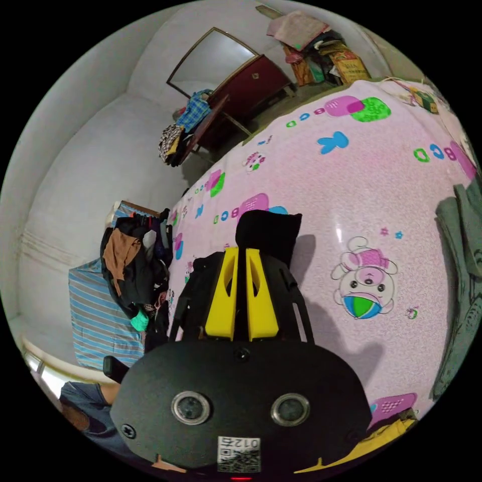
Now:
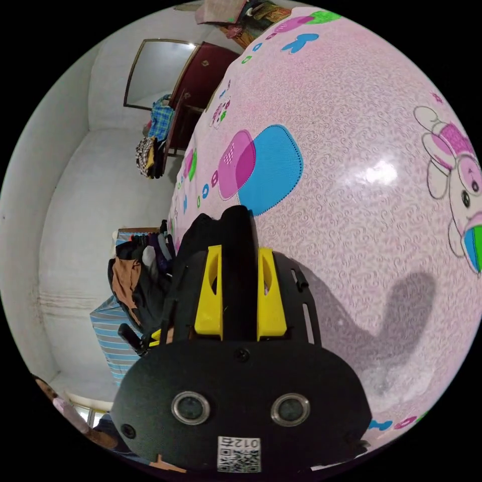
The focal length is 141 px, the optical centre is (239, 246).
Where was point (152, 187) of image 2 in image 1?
[163, 171]
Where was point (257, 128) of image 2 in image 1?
[274, 201]
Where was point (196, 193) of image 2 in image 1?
[215, 211]
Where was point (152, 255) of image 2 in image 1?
[153, 240]
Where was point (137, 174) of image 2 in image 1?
[154, 155]
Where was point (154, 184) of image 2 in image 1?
[167, 170]
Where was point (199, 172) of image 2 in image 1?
[222, 197]
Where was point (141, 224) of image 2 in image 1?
[142, 203]
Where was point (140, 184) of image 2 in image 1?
[153, 164]
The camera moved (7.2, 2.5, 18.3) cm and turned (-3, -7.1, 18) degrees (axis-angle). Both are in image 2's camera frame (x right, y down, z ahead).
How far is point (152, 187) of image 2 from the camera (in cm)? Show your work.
Match in image 1: (163, 171)
Lens distortion: too large to triangulate
Depth by eye ≈ 235.9 cm
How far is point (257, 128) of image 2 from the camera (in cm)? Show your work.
Match in image 1: (274, 201)
Lens distortion: too large to triangulate
Depth by eye ≈ 20.4 cm
